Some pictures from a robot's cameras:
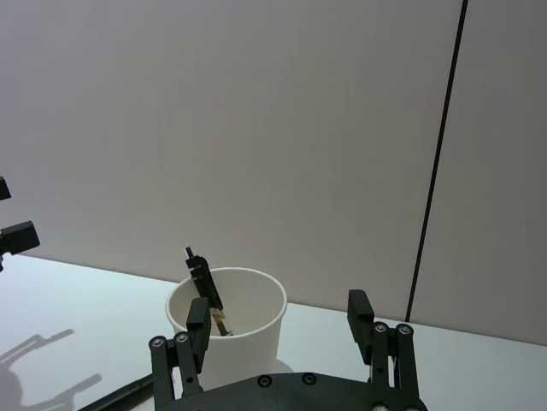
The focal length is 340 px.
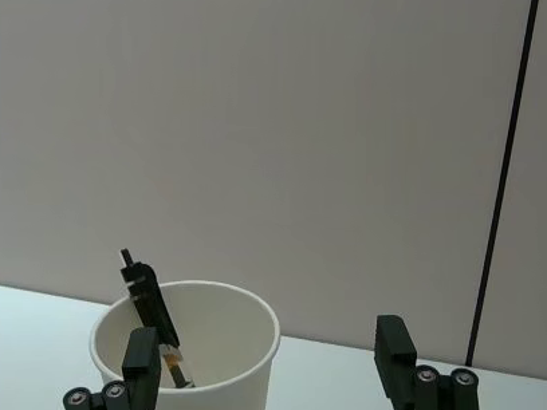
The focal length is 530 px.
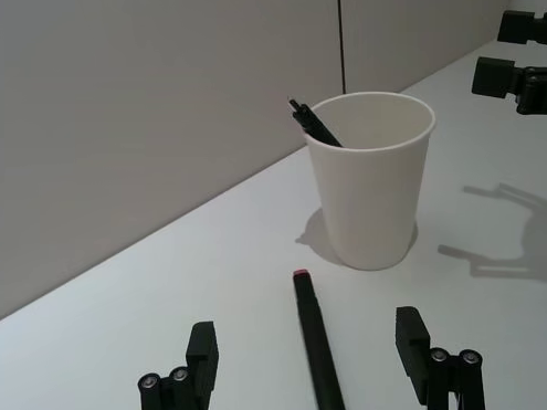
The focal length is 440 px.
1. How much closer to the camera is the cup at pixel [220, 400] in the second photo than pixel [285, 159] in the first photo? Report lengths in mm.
150 millimeters
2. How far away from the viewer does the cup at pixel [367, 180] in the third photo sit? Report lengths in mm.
264 millimeters
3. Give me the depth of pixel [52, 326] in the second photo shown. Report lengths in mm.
427 millimeters
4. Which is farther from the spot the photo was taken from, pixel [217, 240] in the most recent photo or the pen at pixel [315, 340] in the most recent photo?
pixel [217, 240] in the most recent photo
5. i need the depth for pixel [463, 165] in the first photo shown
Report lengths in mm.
312 millimeters
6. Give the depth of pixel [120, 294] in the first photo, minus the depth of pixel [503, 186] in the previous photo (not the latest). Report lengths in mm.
93 millimeters
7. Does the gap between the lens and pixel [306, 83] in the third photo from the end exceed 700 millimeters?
no
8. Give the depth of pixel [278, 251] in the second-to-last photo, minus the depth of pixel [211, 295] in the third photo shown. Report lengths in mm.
76 millimeters
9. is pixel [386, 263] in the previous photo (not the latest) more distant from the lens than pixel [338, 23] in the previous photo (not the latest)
yes
